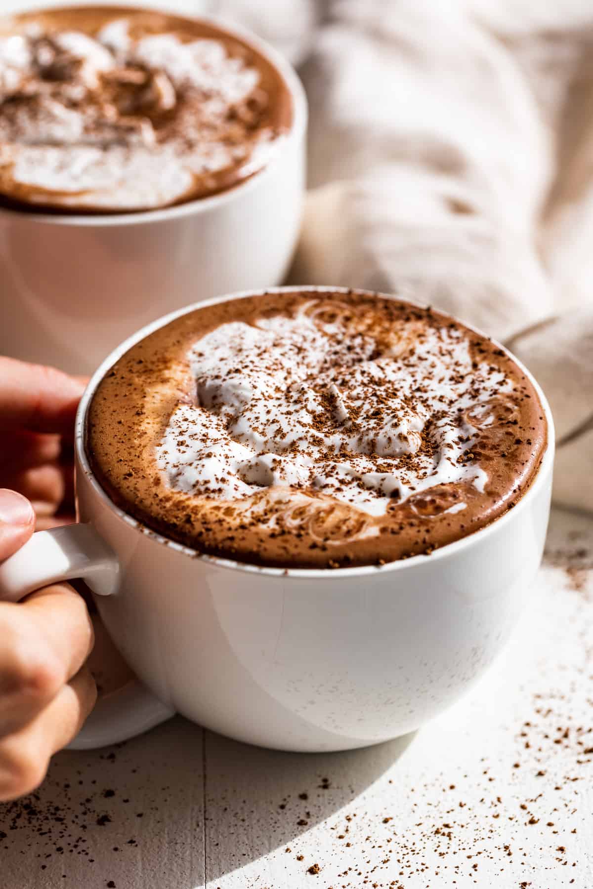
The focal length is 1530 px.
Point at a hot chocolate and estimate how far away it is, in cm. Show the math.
Pixel: (315, 428)
Edge pixels: (87, 428), (546, 432)
Size in the image = sqrt((546 - 87)^2 + (432 - 428)^2) = 459 px
Actual size: about 10.4 cm
Distance = focal length * actual size / size in the image = 1530 * 10.4 / 459 = 34.7 cm
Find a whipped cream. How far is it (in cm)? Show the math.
Pixel: (330, 410)
Edge pixels: (170, 418), (511, 388)
Size in the image = sqrt((511 - 170)^2 + (418 - 388)^2) = 342 px
Actual size: about 7.9 cm
Distance = focal length * actual size / size in the image = 1530 * 7.9 / 342 = 35.3 cm
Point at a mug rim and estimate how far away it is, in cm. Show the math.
Pixel: (299, 573)
Edge pixels: (78, 420), (540, 487)
Size in the image = sqrt((540 - 78)^2 + (487 - 420)^2) = 467 px
Actual size: about 10.0 cm
Distance = focal length * actual size / size in the image = 1530 * 10.0 / 467 = 32.8 cm
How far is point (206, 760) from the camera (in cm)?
36.6
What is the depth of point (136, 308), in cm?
45.6
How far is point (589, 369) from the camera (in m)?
0.439
